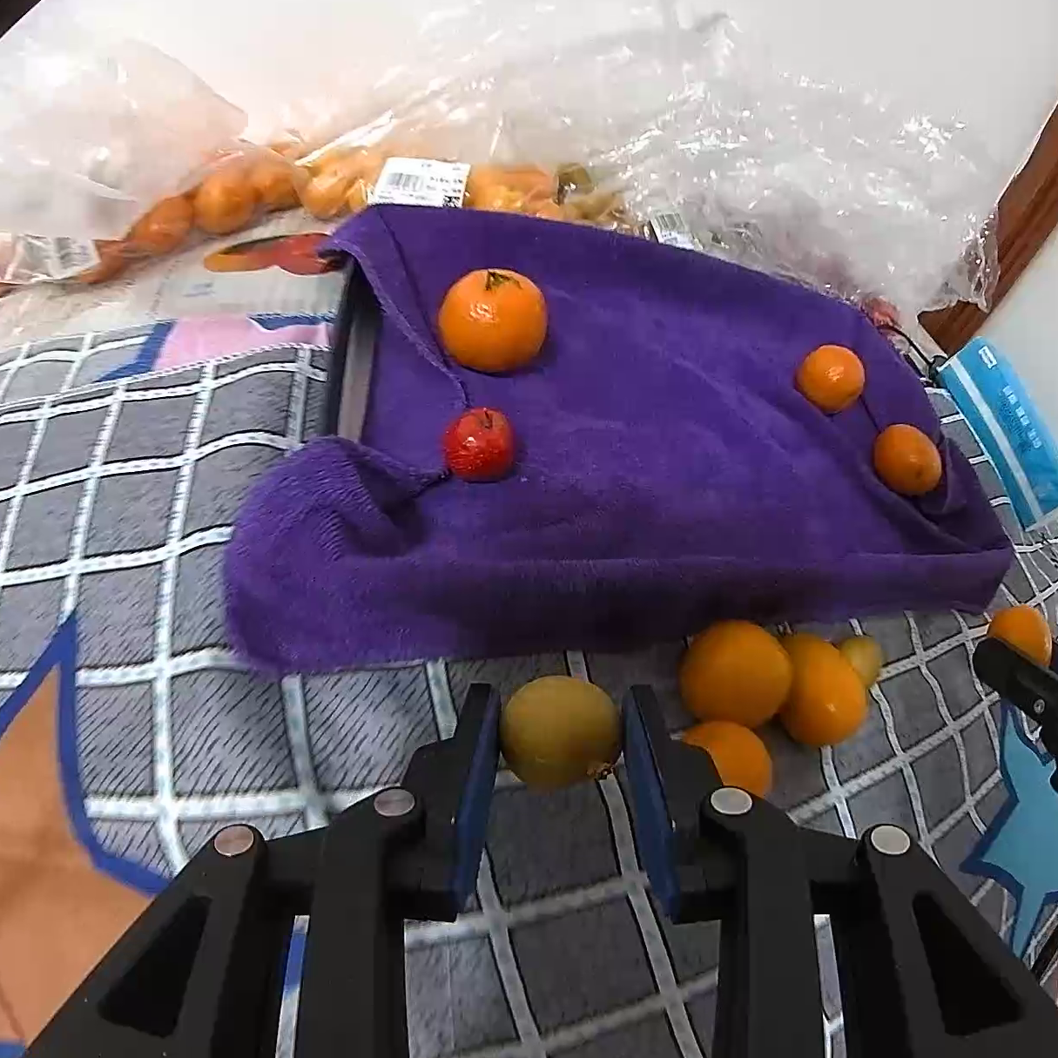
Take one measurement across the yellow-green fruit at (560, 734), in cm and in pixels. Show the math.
Physical size ≈ 2.6 cm
Opposite edges: (558, 674), (562, 787)
Apparent size = √((562 − 558)² + (787 − 674)²) = 113 px
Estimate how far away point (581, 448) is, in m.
0.198
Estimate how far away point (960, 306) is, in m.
0.485
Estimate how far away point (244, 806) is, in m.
0.106
